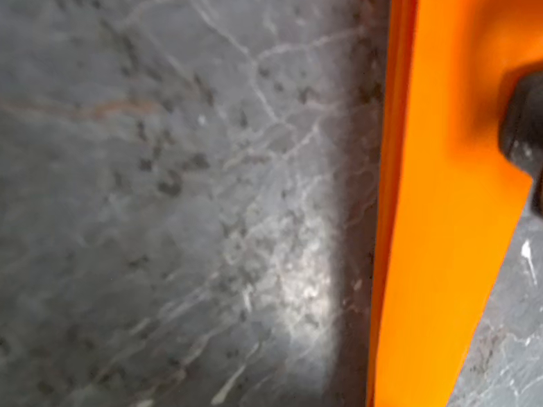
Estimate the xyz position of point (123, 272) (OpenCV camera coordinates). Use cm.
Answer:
(-1.8, 0.9, 6.9)

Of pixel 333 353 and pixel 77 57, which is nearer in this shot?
pixel 77 57

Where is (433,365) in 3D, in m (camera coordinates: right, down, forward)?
(0.033, 0.031, 0.089)

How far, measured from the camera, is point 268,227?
0.073 m

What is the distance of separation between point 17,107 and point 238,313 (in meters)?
0.037

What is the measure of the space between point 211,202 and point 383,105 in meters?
0.030

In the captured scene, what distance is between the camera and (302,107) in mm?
70

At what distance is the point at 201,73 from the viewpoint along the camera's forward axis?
2.57 inches

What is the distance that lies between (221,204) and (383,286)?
3.1cm

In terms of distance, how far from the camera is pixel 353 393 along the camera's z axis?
0.087m

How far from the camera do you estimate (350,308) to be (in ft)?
0.267

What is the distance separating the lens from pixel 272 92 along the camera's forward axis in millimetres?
68

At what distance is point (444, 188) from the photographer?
0.260 ft

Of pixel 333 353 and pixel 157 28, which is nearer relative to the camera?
pixel 157 28

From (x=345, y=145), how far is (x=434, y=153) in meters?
0.016

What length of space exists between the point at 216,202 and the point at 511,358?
0.258 feet

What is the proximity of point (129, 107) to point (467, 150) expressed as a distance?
54 millimetres

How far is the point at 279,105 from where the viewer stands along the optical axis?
0.069 m

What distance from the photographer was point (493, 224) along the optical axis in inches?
3.36

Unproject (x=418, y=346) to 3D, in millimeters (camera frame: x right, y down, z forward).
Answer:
(29, 26, 86)

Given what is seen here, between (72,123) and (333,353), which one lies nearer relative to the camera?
(72,123)
